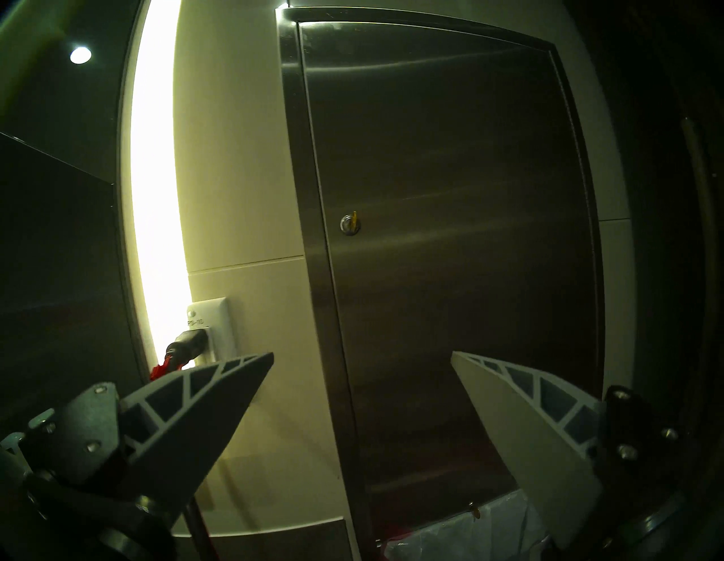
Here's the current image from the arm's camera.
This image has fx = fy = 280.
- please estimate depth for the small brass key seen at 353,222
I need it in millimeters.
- 294 millimeters
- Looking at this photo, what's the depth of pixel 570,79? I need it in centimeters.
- 35.7 centimeters
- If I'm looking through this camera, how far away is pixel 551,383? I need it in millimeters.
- 73 millimeters
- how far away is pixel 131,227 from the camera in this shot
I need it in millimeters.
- 221 millimeters
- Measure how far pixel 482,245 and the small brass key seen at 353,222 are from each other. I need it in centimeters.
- 16.0 centimeters
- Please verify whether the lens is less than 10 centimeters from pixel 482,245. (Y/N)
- N
